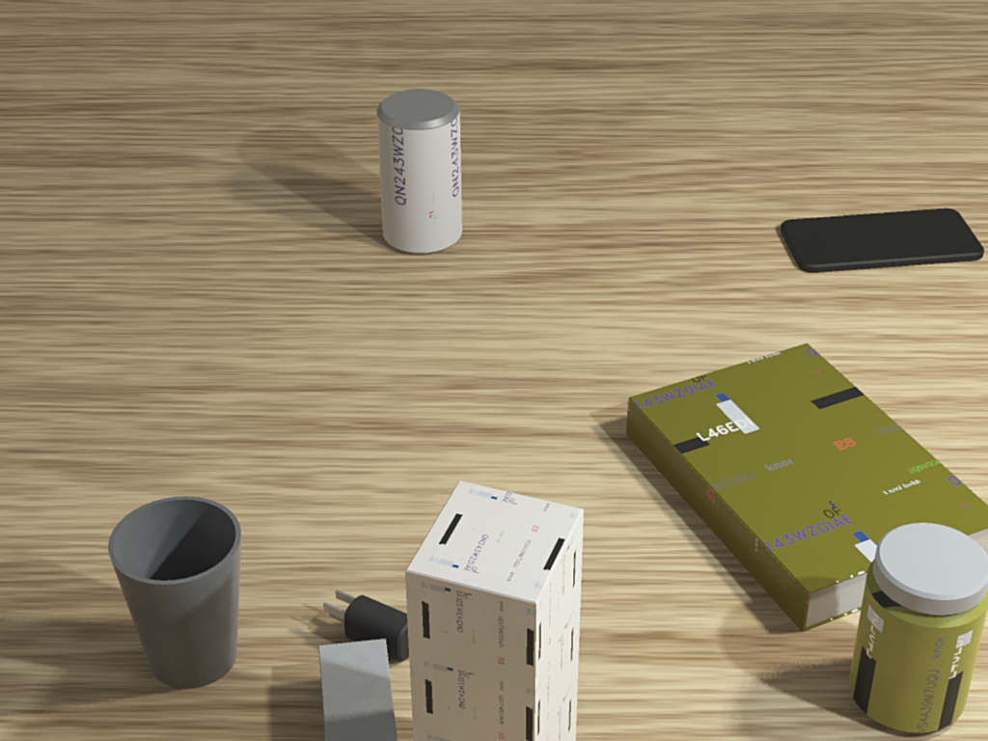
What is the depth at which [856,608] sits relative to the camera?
1039 mm

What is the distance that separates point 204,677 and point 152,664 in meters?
0.031

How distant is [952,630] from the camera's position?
2.964 feet

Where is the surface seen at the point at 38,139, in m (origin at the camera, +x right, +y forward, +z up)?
(-0.421, 1.544, 0.213)

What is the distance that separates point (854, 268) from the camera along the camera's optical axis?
53.25 inches

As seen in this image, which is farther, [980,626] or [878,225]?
[878,225]

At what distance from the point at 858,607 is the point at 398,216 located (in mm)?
517

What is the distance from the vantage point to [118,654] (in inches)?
39.81

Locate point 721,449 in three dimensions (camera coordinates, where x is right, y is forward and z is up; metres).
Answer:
(0.152, 1.116, -0.053)

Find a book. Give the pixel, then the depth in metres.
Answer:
(797, 475), 1.094 metres

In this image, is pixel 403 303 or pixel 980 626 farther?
pixel 403 303

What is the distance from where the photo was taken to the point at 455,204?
4.475 ft

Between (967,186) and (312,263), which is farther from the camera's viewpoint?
(967,186)

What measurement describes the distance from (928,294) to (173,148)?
685 millimetres

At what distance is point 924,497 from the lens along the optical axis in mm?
1075

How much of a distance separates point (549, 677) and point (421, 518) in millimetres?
295

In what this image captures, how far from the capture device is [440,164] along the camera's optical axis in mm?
1329

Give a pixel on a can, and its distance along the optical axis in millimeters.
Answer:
(420,171), 1327 millimeters

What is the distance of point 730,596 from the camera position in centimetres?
104.9
